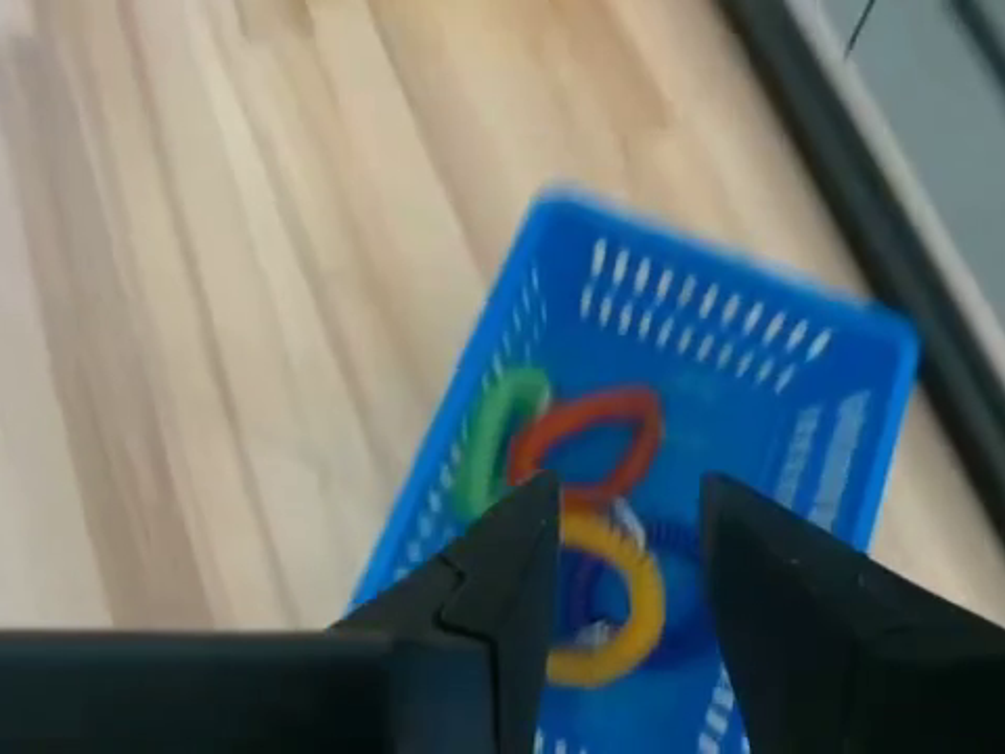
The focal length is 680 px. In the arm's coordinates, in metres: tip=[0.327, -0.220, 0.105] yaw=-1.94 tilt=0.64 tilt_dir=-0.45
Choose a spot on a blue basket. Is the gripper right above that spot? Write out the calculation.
Blue basket: at (627, 306)
Where the gripper would land: (592, 530)
Error right in the picture ~ 0.011 m
Error up in the picture ~ 0.071 m
Picture right, in the arm's axes = (cos(yaw), sin(yaw)) = (cos(-1.94), sin(-1.94)) = (-0.361, -0.933)
Picture up, in the arm's axes = (-sin(yaw), cos(yaw)) = (0.933, -0.361)
Move = error right * picture right + error up * picture up = 0.011 * (-0.361, -0.933) + 0.071 * (0.933, -0.361) = (0.062, -0.036) m
Target = tip + move = (0.327, -0.220) + (0.062, -0.036) = (0.389, -0.256) m
Distance to move = sqrt(0.062**2 + (-0.036)**2) = 0.072 m
Lined up (within 0.02 m)? 0.072 >= 0.02, so no
